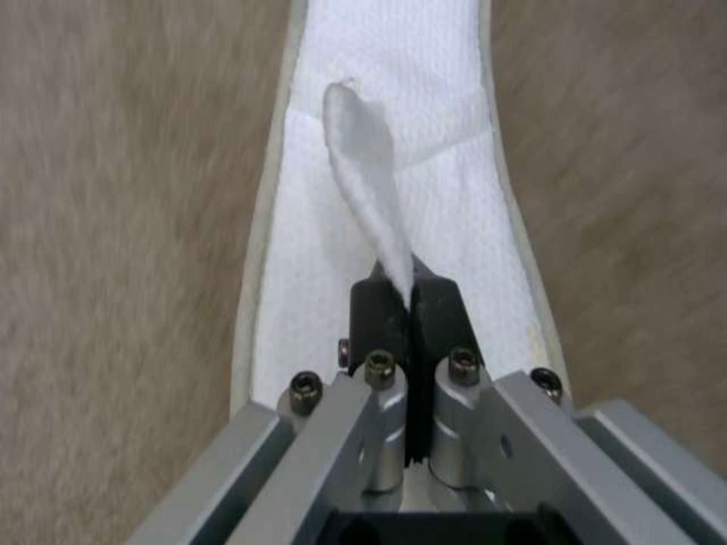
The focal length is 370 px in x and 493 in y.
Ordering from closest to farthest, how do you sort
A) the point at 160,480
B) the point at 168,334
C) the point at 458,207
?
1. the point at 160,480
2. the point at 168,334
3. the point at 458,207

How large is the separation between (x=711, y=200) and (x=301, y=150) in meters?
0.306

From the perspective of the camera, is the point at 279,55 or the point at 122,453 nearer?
the point at 122,453

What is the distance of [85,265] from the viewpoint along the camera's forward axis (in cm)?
22.3

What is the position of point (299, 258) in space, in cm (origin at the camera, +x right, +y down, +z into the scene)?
(-4.0, -0.6, 22.6)

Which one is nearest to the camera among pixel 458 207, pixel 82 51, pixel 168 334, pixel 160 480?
pixel 160 480

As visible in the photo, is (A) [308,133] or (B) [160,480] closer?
(B) [160,480]

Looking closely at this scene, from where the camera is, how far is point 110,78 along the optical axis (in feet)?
0.892

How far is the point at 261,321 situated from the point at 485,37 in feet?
0.840

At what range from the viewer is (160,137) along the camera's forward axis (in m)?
0.258

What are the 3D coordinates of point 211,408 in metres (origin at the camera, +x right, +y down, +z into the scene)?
(-0.084, 0.056, 0.202)

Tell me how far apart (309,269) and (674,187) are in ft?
0.912

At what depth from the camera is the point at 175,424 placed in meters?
0.198

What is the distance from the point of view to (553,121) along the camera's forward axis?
0.951 ft

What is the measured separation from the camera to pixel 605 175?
0.275m

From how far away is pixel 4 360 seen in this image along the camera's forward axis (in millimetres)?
202

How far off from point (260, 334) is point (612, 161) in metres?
0.275

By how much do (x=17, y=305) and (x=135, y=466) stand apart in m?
0.105

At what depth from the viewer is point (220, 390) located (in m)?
0.205

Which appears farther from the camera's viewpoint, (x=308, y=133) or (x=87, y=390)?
(x=308, y=133)

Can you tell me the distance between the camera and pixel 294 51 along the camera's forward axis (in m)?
0.290

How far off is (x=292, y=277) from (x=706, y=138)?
33.8cm

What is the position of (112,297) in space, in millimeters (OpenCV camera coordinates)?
(-151, 11, 218)
